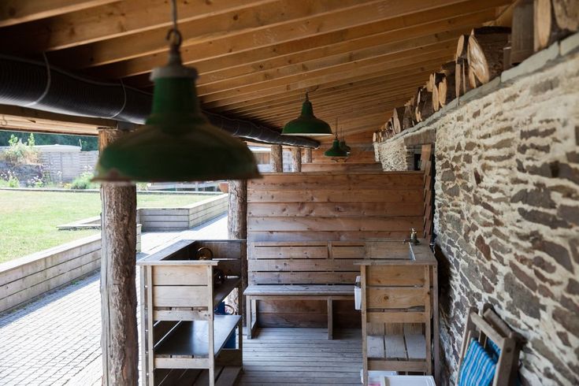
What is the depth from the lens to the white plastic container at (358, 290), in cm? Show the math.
Opposite edges: (357, 275), (357, 310)
True size across the line of sight ~ 40.7 cm
Apparent size = 310 - 275 = 35 px
Focal length ~ 520 px
Distance from the camera = focal length * true size / apparent size = 520 * 40.7 / 35 = 604.7 cm
